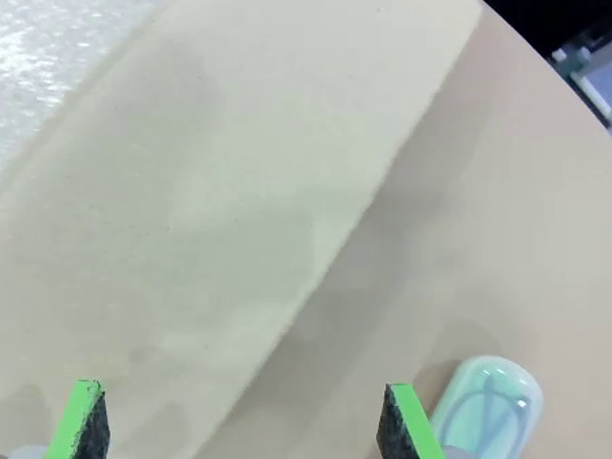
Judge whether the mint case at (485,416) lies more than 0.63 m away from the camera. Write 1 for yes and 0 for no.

0

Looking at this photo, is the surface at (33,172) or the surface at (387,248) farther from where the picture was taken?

The surface at (387,248)

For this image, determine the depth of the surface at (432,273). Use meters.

0.275 m

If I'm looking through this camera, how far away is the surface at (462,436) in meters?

0.252 m

